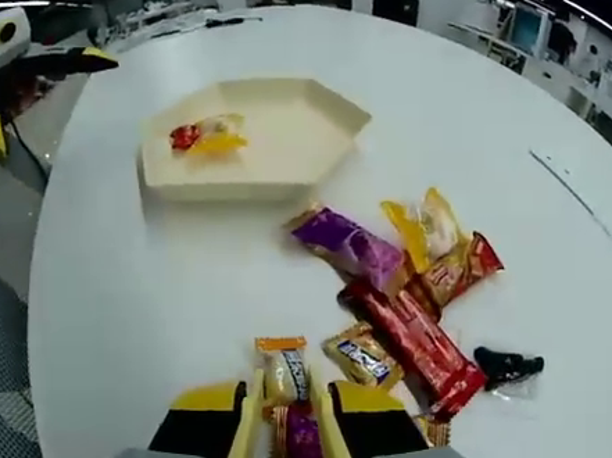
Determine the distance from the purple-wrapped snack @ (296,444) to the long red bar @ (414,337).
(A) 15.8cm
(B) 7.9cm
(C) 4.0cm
B
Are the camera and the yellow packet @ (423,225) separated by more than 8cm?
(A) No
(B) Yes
B
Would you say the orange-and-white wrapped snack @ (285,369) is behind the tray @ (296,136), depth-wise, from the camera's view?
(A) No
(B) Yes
A
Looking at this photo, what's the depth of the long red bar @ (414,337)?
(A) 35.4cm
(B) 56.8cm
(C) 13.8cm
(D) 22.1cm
C
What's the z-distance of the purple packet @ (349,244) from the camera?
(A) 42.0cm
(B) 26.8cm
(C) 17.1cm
C
